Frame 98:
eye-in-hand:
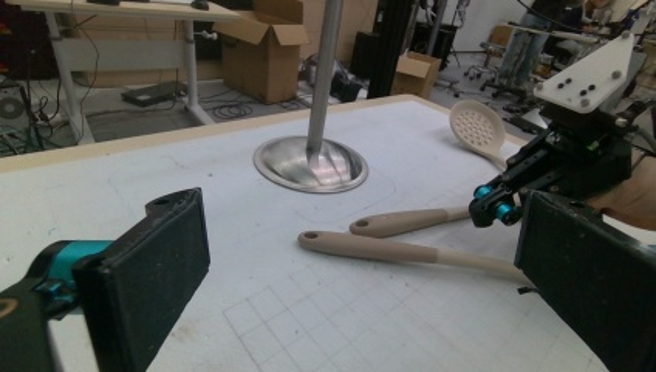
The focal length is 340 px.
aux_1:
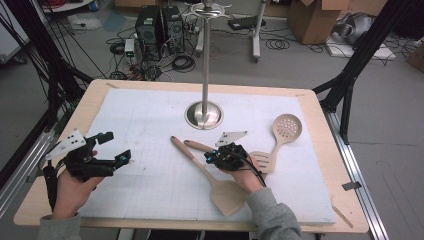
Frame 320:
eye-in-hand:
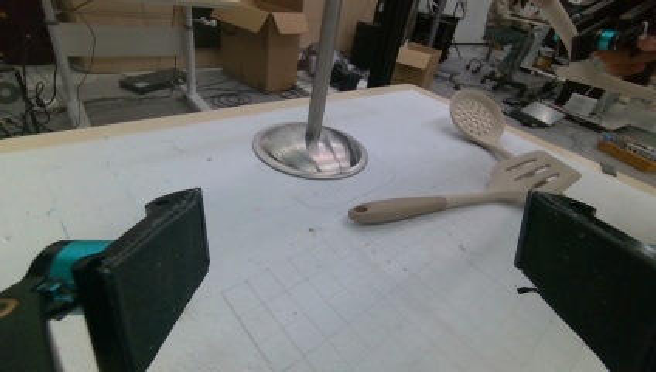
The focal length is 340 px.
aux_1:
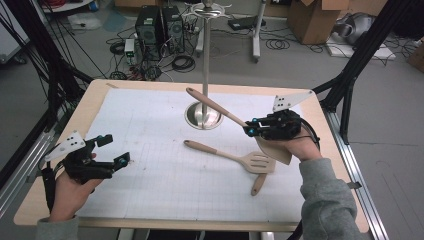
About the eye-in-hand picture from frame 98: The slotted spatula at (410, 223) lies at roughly 34 centimeters from the camera.
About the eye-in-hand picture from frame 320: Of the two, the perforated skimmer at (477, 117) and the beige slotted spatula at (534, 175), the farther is the perforated skimmer.
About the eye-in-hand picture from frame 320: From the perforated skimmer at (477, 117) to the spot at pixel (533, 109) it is 290 centimeters.
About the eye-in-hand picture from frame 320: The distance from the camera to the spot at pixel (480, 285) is 29 centimeters.
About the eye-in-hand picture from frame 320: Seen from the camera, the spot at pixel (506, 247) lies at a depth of 34 centimeters.
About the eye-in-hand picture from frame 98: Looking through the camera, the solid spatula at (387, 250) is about 30 centimeters away.
